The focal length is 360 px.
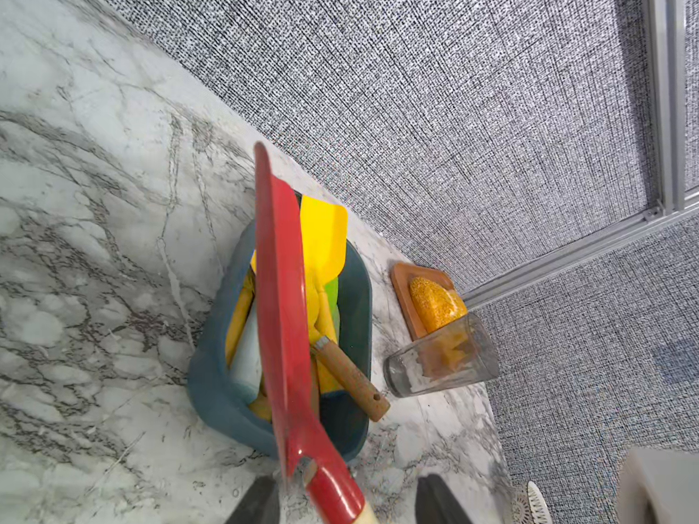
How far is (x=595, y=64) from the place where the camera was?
1.745 feet

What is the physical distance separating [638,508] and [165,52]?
1.704 ft

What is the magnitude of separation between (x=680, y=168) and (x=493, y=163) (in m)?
0.33

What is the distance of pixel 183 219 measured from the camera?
328mm

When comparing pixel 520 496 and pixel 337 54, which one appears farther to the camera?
pixel 520 496

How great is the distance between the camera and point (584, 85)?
55.3 cm

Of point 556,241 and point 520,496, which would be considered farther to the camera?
point 556,241

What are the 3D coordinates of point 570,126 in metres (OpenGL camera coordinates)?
(0.356, 0.202, -0.601)

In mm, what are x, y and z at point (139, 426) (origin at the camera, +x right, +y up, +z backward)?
(-139, -102, -226)

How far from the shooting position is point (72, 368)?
0.693ft

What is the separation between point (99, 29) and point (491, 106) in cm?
49.4

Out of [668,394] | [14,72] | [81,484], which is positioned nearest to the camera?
[81,484]

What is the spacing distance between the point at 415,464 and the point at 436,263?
443 millimetres

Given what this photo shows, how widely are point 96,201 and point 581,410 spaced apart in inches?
33.35

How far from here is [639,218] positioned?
77.2 centimetres

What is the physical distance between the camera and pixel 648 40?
504mm

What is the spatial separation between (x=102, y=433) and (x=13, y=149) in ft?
0.61

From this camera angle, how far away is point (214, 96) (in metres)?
0.44

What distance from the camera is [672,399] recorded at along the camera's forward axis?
0.63 m

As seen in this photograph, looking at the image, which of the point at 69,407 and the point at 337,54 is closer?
the point at 69,407

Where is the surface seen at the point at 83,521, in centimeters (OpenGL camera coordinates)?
(-14.7, -13.4, -18.4)

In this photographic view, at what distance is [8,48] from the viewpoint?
26.7cm

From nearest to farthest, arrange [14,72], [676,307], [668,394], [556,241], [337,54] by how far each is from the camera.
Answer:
[14,72] → [337,54] → [668,394] → [676,307] → [556,241]
